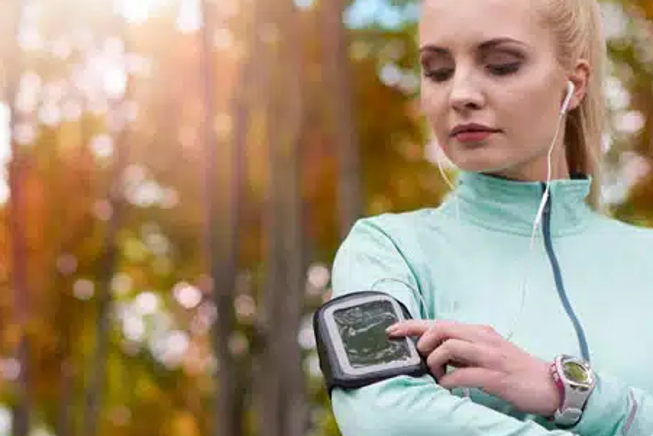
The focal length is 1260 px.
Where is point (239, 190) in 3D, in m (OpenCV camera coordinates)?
(-0.70, -0.22, 10.07)

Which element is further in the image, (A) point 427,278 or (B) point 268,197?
(B) point 268,197

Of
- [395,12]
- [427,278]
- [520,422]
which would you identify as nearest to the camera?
[520,422]

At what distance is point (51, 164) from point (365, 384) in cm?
1207

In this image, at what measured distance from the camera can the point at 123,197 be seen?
13.2m

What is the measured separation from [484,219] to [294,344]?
812 centimetres

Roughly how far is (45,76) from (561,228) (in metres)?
11.4

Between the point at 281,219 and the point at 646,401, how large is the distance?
7.95 m

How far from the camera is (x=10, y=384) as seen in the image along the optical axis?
1414 centimetres

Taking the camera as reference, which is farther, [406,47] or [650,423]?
[406,47]

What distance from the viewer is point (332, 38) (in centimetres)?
828

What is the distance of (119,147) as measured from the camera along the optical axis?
39.7 ft

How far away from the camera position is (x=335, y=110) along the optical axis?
821 cm

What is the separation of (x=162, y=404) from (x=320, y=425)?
538cm

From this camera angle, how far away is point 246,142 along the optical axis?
34.9 ft

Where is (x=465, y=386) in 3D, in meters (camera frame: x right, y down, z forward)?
(0.15, 0.19, 1.42)

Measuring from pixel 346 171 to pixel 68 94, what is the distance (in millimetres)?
5660

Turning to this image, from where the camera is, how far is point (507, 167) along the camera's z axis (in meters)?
1.68

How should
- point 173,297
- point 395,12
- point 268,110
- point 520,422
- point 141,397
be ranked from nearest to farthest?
1. point 520,422
2. point 268,110
3. point 395,12
4. point 173,297
5. point 141,397

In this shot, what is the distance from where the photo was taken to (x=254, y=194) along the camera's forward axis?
13.3 meters

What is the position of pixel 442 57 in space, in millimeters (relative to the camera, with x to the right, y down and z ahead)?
(149, -207, 1623)

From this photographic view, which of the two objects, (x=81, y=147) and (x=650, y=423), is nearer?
(x=650, y=423)

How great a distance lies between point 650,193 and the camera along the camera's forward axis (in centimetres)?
1274
